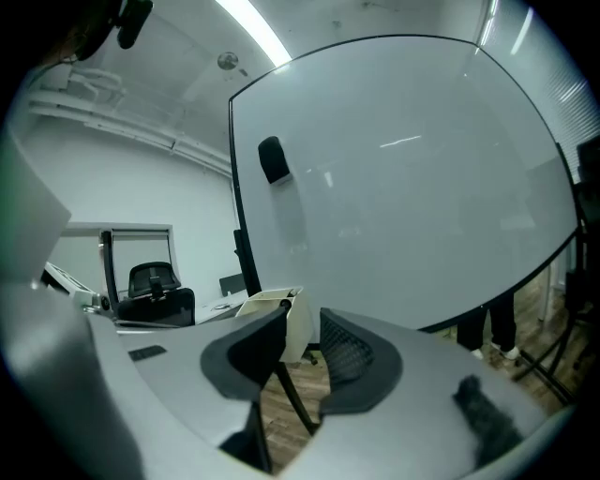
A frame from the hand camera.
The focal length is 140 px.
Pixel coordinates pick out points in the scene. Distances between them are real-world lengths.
Input: Please estimate how far pixel (356, 176) lies from pixel (224, 258).
Output: 225.1 centimeters
Input: If I drew a straight line from pixel (301, 246) to pixel (232, 188), how long would it be?
Output: 281.6 centimeters
Input: Compute the depth of pixel (286, 255) in camera coordinates.
Output: 30.2 centimeters
Input: Find the depth of pixel (301, 246).
Output: 28.9 centimeters
Input: Between pixel (232, 188) and pixel (372, 269), what's closest to the camera?
Output: pixel (372, 269)
